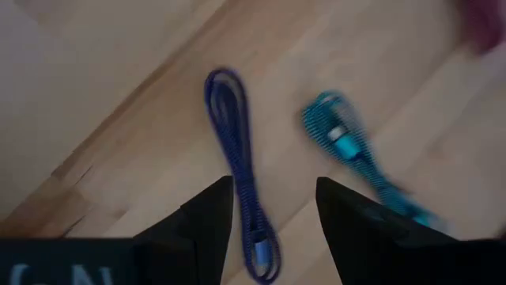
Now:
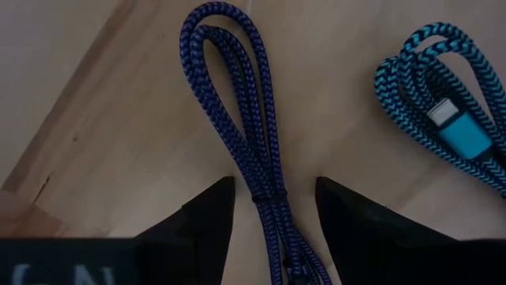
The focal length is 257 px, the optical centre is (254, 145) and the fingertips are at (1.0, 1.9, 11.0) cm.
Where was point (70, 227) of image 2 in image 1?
[97, 206]
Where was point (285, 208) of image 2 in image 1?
[253, 190]
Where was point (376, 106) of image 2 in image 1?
[303, 132]
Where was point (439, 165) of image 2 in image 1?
[337, 166]
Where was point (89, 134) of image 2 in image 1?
[127, 140]
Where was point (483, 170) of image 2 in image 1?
[357, 166]
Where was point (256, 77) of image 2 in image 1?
[242, 113]
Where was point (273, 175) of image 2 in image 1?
[248, 167]
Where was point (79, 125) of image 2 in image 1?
[120, 134]
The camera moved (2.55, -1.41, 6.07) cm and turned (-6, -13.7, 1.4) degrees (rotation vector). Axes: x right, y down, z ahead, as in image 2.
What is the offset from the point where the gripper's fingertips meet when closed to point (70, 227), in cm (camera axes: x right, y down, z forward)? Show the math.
Match in image 1: (97, 206)
Lens distortion: small
With the camera's turn undone = (97, 206) rotated by (6, 13.7, -1.4) degrees = (175, 176)
Disparity in x = 175 − 70 = 105 px
Pixels from centre = 175 − 254 = -79 px
Depth = (focal length × move right − pixels from centre × move ahead) ÷ disparity = (257 × 2.55 − (-79) × 6.07) ÷ 105 = (655.35 − (-479.53)) ÷ 105 = 1134.88 ÷ 105 = 10.8 cm
Right of the camera = (x − centre x) × depth ÷ focal length = (70 − 254) × 10.8 ÷ 257 = -7.7 cm
Down from the camera = (y − centre y) × depth ÷ focal length = (227 − 145) × 10.8 ÷ 257 = 3.4 cm
Offset = (right, down, depth) − fingertips = (-7.7, 3.4, 10.8) − (1.0, 1.9, 11.0) = (-8.7, 1.5, -0.2) cm
Would the fingertips close on that exact spot? no
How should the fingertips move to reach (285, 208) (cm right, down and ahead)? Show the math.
Match in image 1: (253, 190)
Lens distortion: small
With the camera's turn undone = (253, 190) rotated by (6, 13.7, -1.4) degrees = (316, 163)
Disparity in y = 163 − 208 = -45 px
Pixels from centre = 163 − 145 = 18 px
Depth = (focal length × move down − pixels from centre × move ahead) ÷ disparity = (257 × (-1.41) − 18 × 6.07) ÷ (-45) = (-362.37 − 109.26) ÷ (-45) = -471.63 ÷ (-45) = 10.5 cm
Right of the camera = (x − centre x) × depth ÷ focal length = (285 − 254) × 10.5 ÷ 257 = 1.3 cm
Down from the camera = (y − centre y) × depth ÷ focal length = (208 − 145) × 10.5 ÷ 257 = 2.6 cm
Offset = (right, down, depth) − fingertips = (1.3, 2.6, 10.5) − (1.0, 1.9, 11.0) = (0.3, 0.7, -0.5) cm
Would the fingertips close on that exact spot? yes
